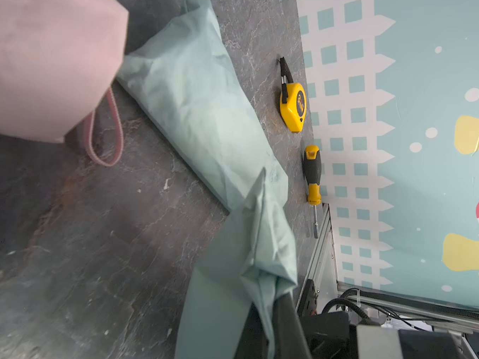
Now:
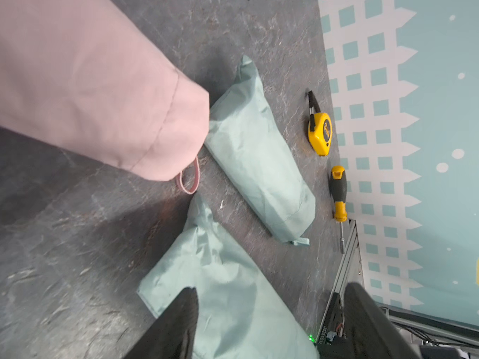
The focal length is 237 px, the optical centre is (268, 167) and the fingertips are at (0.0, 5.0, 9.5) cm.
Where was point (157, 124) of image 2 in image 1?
[0, 26]
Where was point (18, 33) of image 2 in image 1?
out of view
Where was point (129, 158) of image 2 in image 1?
out of view
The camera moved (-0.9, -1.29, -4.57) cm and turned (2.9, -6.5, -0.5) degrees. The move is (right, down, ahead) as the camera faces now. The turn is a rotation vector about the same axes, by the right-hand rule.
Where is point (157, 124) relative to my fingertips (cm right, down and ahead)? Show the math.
Same point in image 1: (0, 26)
Lens distortion: small
Corrected for the turn = (0, 26) rotated by (-2.9, 6.5, 0.5) degrees = (61, 54)
Shift in x = 61 − 157 = -96 px
Pixels from centre = 61 − 268 = -207 px
Depth = (focal length × move right − pixels from centre × move ahead) ÷ shift = (237 × (-0.9) − (-207) × (-4.57)) ÷ (-96) = (-213.3 − 945.99) ÷ (-96) = -1159.29 ÷ (-96) = 12.1 cm
Right of the camera ≈ -5.7 cm
Down from the camera ≈ -2.0 cm
Offset = (right, down, depth) − fingertips = (-5.7, -2.0, 12.1) − (0.0, 5.0, 9.5) = (-5.7, -7.0, 2.6) cm
Would the fingertips close on that exact spot? no
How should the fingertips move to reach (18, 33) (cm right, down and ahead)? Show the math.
Same point in image 1: out of view, so can't triangulate
Depth by eye ≈ 7.8 cm
Right of the camera ≈ -8.3 cm
Down from the camera ≈ -4.1 cm
Offset = (right, down, depth) − fingertips = (-8.3, -4.1, 7.8) − (0.0, 5.0, 9.5) = (-8.3, -9.1, -1.7) cm
Would the fingertips close on that exact spot? no
